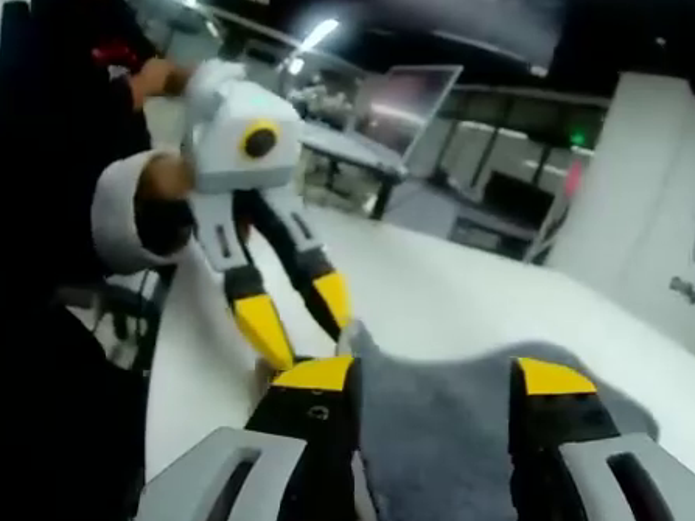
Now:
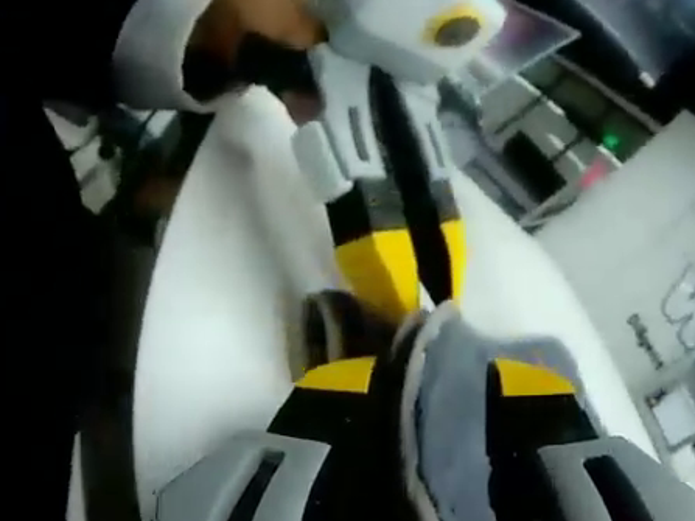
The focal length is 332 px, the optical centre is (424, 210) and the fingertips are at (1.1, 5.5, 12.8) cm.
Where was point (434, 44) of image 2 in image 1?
[252, 158]
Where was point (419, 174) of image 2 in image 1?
[294, 253]
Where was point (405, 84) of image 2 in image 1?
[267, 191]
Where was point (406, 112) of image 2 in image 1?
[274, 211]
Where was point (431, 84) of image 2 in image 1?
[289, 182]
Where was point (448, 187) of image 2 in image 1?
[319, 252]
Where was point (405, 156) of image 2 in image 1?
[280, 243]
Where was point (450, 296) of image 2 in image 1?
[340, 331]
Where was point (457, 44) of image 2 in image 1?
[267, 150]
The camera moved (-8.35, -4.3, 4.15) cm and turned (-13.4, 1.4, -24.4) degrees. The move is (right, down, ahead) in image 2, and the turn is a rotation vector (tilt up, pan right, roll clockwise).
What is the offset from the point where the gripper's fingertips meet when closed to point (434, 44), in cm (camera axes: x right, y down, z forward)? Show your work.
Same point in image 1: (252, 158)
Lens distortion: too large to triangulate
Depth by eye ≈ 13.9 cm
Right of the camera ≈ 0.5 cm
Down from the camera ≈ -7.7 cm
From the fingertips = (right, down, depth) − fingertips = (0.5, -7.7, 13.9) − (1.1, 5.5, 12.8) = (-0.6, -13.2, 1.1) cm
Would the fingertips close on that exact spot? no
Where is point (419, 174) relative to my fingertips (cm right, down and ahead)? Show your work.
Same point in image 1: (294, 253)
Lens distortion: small
Without the rotation = (294, 253) rotated by (13.4, -1.4, 24.4) degrees = (293, 116)
Parallax in x = 293 − 419 = -126 px
Pixels from centre = 293 − 424 = -131 px
Depth = (focal length × move right − pixels from centre × move ahead) ÷ parallax = (332 × (-8.35) − (-131) × 4.15) ÷ (-126) = (-2772.2 − (-543.65)) ÷ (-126) = -2228.55 ÷ (-126) = 17.7 cm
Right of the camera = (x − centre x) × depth ÷ focal length = (419 − 424) × 17.7 ÷ 332 = -0.3 cm
Down from the camera = (y − centre y) × depth ÷ focal length = (174 − 210) × 17.7 ÷ 332 = -1.9 cm
From the fingertips = (right, down, depth) − fingertips = (-0.3, -1.9, 17.7) − (1.1, 5.5, 12.8) = (-1.4, -7.4, 4.9) cm
Would the fingertips close on that exact spot? no
